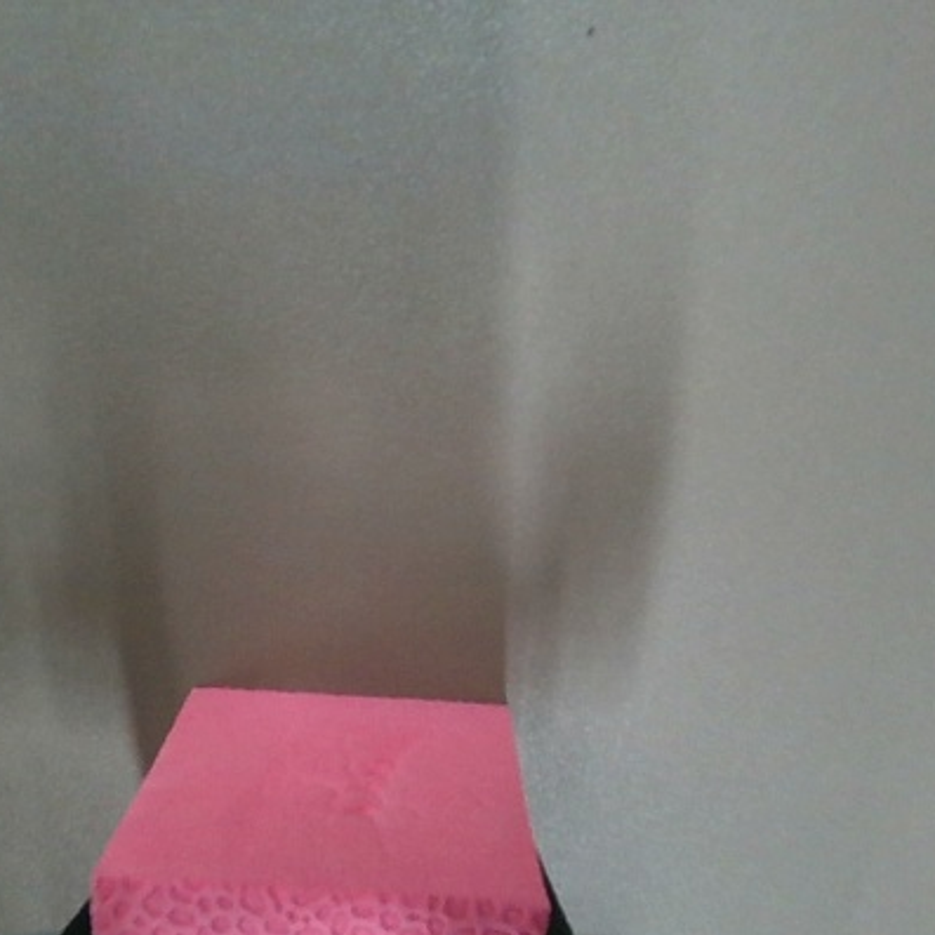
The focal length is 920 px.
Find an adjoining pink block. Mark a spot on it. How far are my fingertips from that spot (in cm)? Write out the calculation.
Where the fingertips would meet: pixel (331, 920), depth ≈ 16.4 cm
Adjoining pink block: pixel (321, 905), depth ≈ 11.4 cm
Ahead = object depth - fingertip depth = 11.4 - 16.4 = -5.0 cm
Right of the fingertips ≈ 0.2 cm
Down from the fingertips ≈ -2.1 cm
Straight-line distance = sqrt(ahead^2 + right^2 + down^2) = sqrt((-5.0)^2 + 0.2^2 + (-2.1)^2) = 5.4 cm
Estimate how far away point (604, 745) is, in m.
0.175
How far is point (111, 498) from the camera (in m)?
0.159
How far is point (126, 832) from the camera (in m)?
0.122
